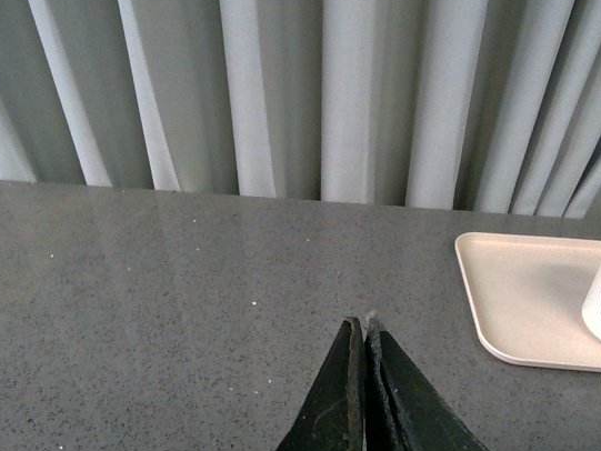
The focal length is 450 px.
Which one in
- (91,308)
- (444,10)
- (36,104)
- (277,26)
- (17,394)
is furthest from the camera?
(36,104)

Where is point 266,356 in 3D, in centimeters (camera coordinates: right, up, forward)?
(-3.3, -12.5, 42.3)

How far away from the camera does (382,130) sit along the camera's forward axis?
2.117 feet

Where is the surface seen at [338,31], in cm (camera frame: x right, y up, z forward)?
(4.8, 24.6, 56.7)

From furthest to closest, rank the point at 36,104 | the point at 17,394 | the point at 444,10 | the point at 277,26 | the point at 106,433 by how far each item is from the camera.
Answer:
the point at 36,104 > the point at 277,26 > the point at 444,10 > the point at 17,394 > the point at 106,433

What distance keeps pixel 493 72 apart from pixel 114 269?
0.56 metres

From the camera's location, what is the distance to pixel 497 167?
2.070 ft

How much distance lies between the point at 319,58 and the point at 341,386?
2.009ft

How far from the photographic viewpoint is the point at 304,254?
1.890 ft

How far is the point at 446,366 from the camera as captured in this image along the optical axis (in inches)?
16.07

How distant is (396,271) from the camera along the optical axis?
54.2 centimetres

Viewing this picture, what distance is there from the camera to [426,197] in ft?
2.22

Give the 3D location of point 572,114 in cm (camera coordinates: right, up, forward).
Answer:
(35.9, 14.6, 57.0)

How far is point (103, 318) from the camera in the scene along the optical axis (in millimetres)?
474

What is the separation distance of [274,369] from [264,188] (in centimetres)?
35.8

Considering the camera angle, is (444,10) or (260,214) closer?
(444,10)

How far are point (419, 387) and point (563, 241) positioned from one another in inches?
24.02

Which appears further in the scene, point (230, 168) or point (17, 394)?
point (230, 168)

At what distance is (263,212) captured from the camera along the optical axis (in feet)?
2.23

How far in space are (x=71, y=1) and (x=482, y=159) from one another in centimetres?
60.9

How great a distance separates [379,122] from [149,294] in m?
0.38

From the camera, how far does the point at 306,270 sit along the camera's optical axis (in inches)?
21.49

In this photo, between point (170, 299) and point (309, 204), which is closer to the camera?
point (170, 299)
